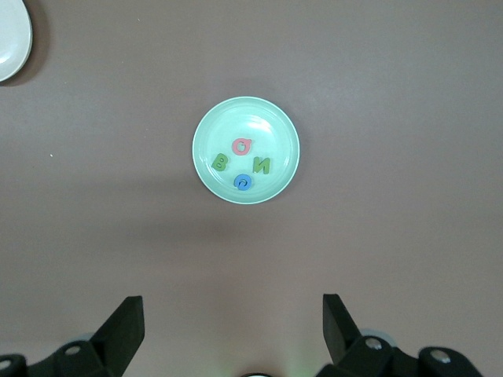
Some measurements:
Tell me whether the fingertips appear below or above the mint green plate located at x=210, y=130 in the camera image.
Below.
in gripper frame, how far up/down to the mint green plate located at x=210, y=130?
Up 12.2 cm.
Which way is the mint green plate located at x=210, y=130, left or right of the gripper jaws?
Left.
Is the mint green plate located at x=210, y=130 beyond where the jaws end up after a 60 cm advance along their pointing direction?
No.
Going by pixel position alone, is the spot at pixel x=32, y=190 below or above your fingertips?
Above.
